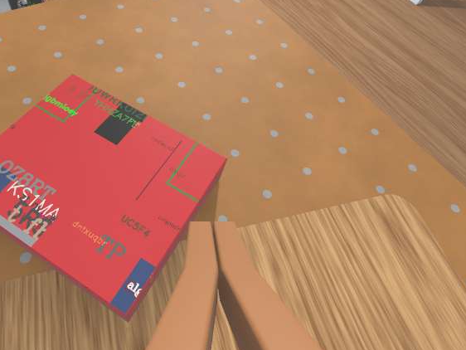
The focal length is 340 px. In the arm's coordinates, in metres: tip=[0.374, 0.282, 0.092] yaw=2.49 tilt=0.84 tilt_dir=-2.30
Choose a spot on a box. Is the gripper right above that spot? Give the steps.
Box: at (91, 190)
Going straight down, the gripper lands at: (186, 287)
Offset right in the image ≈ -0.059 m
Offset up in the image ≈ 0.048 m
Image right, in the arm's axes = (cos(yaw), sin(yaw)) = (cos(2.49), sin(2.49)) = (-0.795, 0.606)
Image up, in the arm's axes = (-sin(yaw), cos(yaw)) = (-0.606, -0.795)
Move = offset right × image right + offset up × image up = -0.059 × (-0.795, 0.606) + 0.048 × (-0.606, -0.795) = (0.018, -0.074) m
New position = tip + move = (0.374, 0.282) + (0.018, -0.074) = (0.392, 0.208) m
Distance to move = √(0.018² + (-0.074)²) = 0.076 m
Lined up (within 0.02 m)? 0.076 ≥ 0.02, so no
